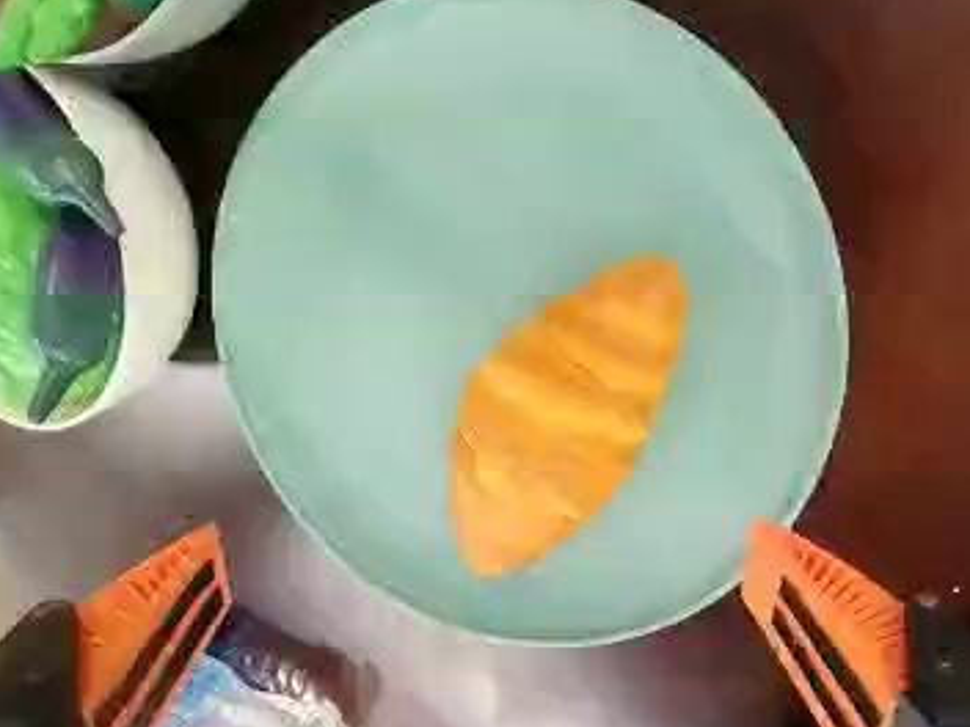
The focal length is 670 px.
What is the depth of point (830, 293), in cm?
20.7
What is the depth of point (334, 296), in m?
0.284
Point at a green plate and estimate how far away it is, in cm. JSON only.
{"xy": [403, 139], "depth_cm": 25.2}
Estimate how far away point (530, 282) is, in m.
0.253
